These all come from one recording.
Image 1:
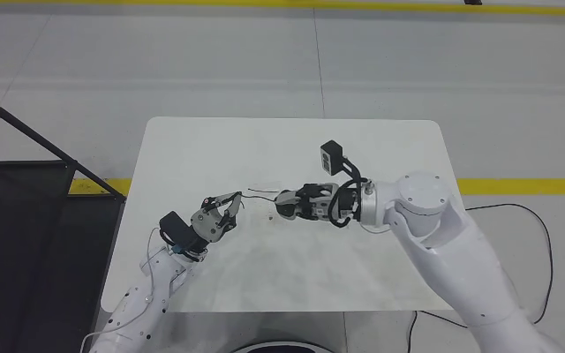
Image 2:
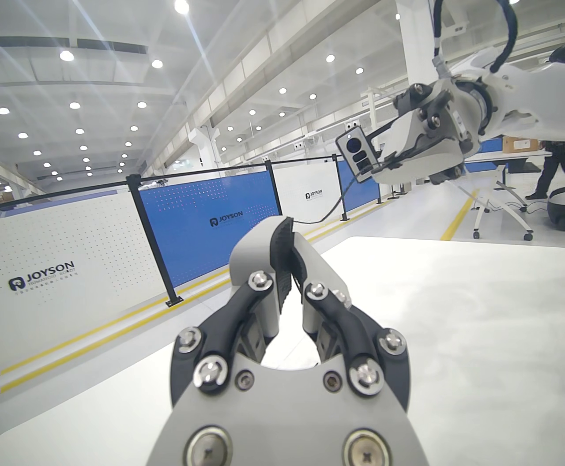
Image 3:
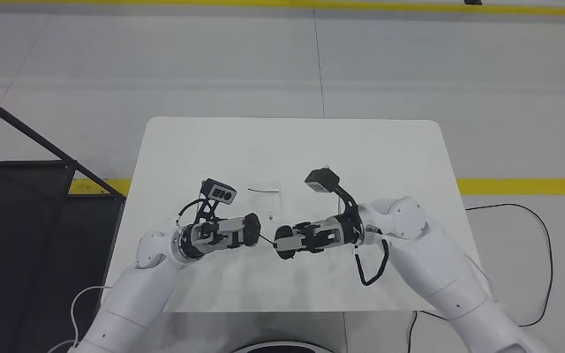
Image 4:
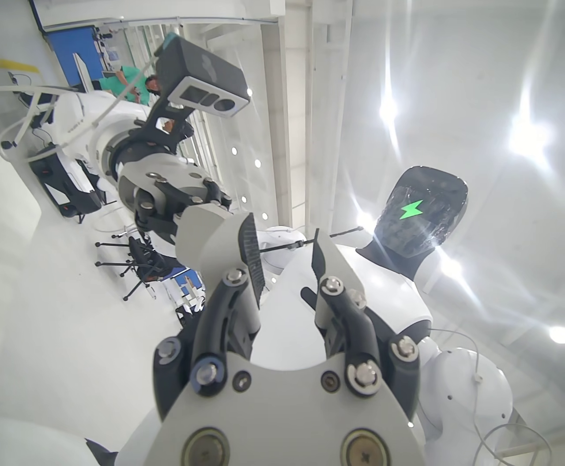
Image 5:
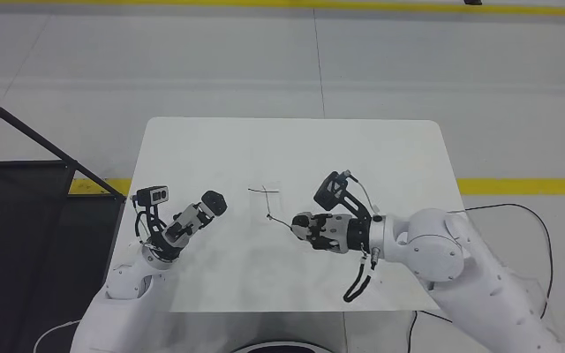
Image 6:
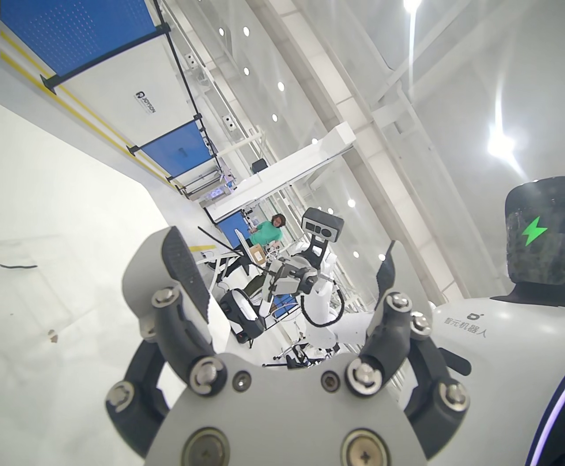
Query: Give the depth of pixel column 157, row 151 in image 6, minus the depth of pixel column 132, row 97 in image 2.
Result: -1.12 meters
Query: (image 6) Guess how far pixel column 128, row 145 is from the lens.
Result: About 2.71 meters
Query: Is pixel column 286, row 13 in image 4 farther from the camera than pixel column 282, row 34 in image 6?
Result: No
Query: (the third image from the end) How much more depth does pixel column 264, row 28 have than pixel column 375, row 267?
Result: About 3.32 meters
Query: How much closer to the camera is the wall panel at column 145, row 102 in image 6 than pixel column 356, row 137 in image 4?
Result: 1.79 meters
